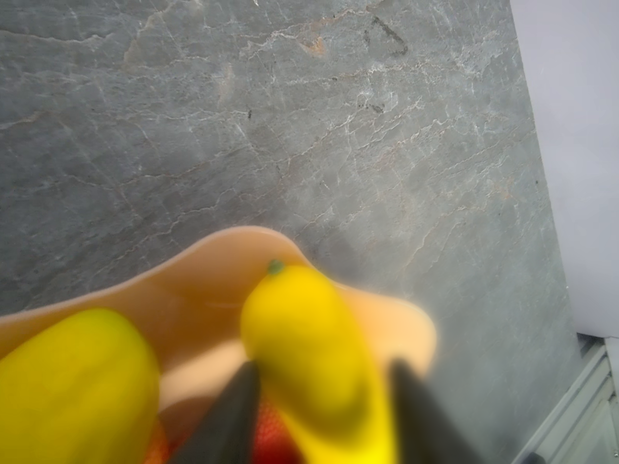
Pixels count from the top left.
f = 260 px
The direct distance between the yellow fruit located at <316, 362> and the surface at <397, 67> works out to 23.9cm.
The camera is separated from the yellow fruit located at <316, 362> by 8.9cm.
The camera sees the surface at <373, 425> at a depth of 9.3cm.
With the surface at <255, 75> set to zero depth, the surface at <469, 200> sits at 8.7cm.
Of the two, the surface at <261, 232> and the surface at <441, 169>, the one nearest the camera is the surface at <261, 232>.
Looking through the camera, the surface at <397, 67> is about 22.9cm away.
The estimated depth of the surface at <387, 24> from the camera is 22.7cm.
